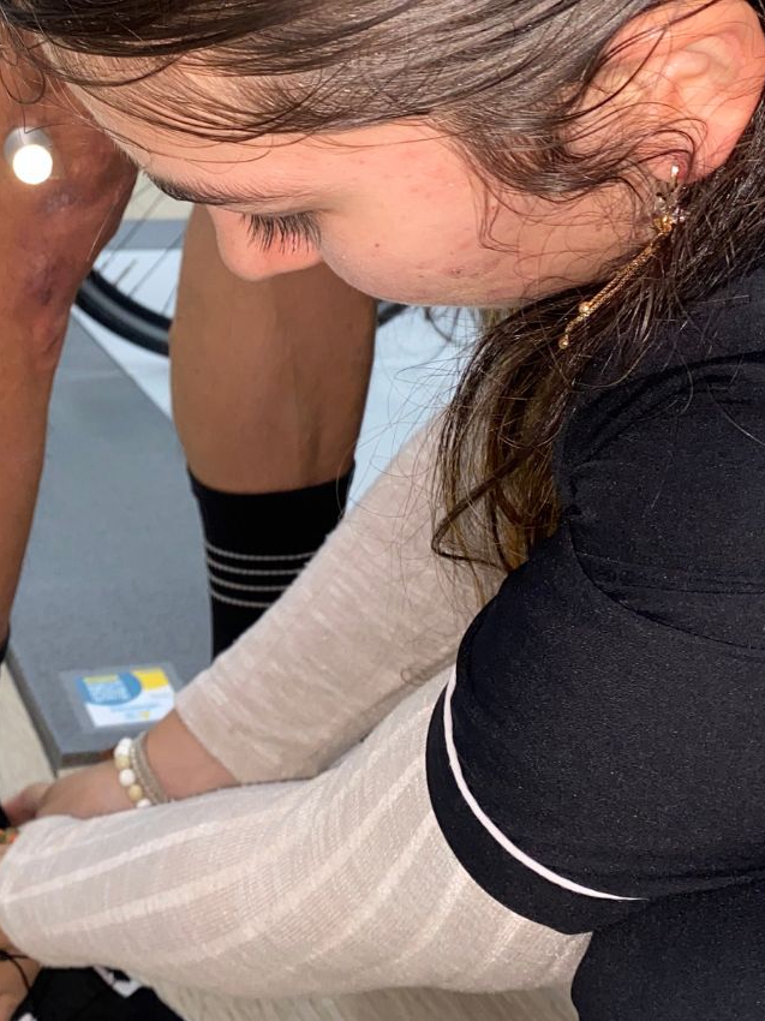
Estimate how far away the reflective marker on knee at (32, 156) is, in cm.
70.3
